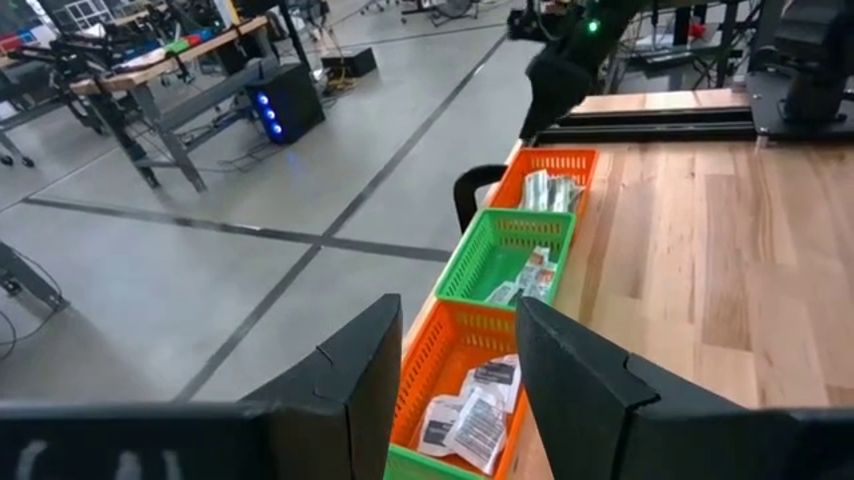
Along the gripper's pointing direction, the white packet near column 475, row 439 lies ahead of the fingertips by 179 millimeters.
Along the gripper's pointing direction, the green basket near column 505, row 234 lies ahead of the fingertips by 404 millimeters.
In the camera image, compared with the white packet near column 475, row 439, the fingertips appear higher.
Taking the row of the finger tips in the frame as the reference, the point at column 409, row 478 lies below it.
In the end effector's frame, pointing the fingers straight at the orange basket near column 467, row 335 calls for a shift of 27 millimeters right and 181 millimeters down.
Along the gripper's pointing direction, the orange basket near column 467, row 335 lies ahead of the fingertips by 283 millimeters.
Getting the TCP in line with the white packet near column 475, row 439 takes 27 millimeters right and 214 millimeters down.
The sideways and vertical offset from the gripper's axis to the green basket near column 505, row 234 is 80 millimeters right and 114 millimeters down.
